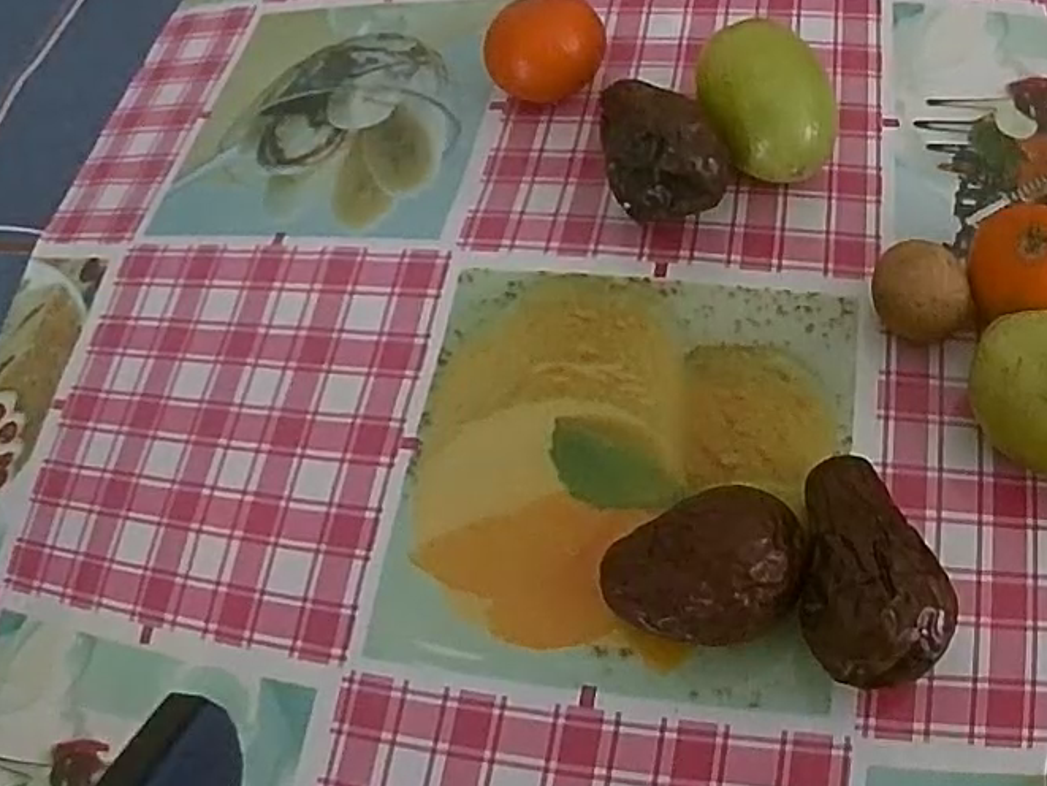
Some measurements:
Query: Would turning the camera left reduce the error in centring the small brown fruit at (922, 293)?
Result: No.
Query: Does the wrinkled dark avocado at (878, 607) lie within pixel columns width / 2 to width?
Result: Yes.
Query: Suppose the planner mirrors the frame horizontally. Which side, right or left, holds the wrinkled dark avocado?
Result: Left.
Query: If the image were flipped only top to bottom, which side of the wrinkled brown fruit at (667, 164) would the small brown fruit at (922, 293) be on, left or right?
Result: Right.
